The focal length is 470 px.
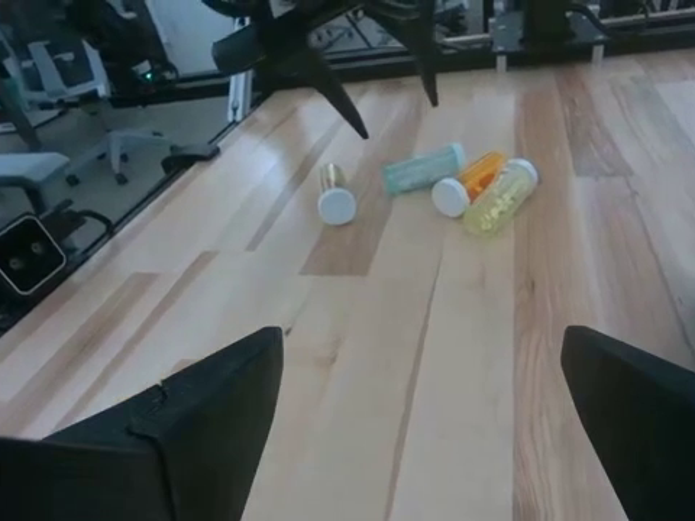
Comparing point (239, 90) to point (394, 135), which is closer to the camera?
point (394, 135)

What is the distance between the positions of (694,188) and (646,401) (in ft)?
0.949

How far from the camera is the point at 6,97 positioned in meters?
2.814

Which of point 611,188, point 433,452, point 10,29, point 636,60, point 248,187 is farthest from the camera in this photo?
point 10,29

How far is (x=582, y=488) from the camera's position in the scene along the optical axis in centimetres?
16.5

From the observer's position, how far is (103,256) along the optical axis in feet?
1.248

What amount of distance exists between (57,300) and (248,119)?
0.325m

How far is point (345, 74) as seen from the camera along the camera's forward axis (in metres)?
0.618

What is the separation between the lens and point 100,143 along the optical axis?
3.064m

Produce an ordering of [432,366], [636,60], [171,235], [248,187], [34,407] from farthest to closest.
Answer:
[636,60]
[248,187]
[171,235]
[34,407]
[432,366]

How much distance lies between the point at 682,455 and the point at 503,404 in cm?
14.0

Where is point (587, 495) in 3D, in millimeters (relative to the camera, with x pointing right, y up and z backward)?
(87, -85, -163)

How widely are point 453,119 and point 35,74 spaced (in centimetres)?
296.6

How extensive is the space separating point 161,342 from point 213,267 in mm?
71

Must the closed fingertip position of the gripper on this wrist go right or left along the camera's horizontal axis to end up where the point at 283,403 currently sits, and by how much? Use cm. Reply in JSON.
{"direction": "left", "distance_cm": 4.9}

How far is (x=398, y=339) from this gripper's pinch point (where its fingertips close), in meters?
0.138

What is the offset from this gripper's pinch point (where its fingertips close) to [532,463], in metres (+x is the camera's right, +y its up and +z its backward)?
(0.054, -0.060, -0.069)

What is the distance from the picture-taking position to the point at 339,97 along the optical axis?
318mm

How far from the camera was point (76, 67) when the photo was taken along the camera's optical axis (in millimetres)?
2586

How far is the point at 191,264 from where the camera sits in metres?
0.346

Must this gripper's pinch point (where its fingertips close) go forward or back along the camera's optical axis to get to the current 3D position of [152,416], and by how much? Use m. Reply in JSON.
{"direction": "back", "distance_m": 0.043}

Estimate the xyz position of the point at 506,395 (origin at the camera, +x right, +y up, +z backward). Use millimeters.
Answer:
(70, -60, -203)

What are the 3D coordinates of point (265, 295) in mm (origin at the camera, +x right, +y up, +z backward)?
(-50, -22, -297)

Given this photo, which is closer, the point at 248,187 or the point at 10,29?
the point at 248,187

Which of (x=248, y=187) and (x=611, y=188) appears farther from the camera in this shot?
(x=248, y=187)

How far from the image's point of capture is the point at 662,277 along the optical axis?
0.237 metres
